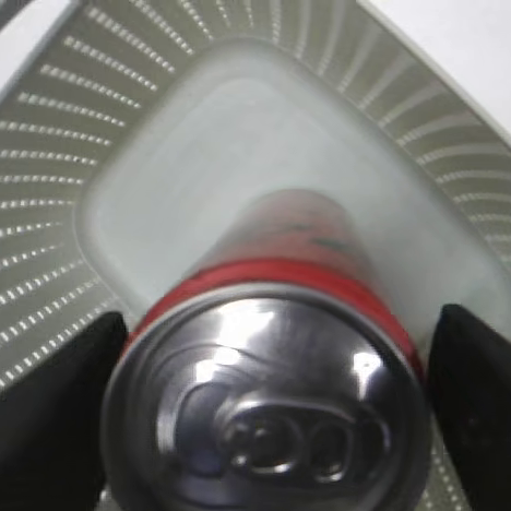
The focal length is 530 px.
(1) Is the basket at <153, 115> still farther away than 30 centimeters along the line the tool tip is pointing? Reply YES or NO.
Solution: NO
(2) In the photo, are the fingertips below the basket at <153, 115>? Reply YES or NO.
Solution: YES
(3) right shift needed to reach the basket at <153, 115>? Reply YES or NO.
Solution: NO
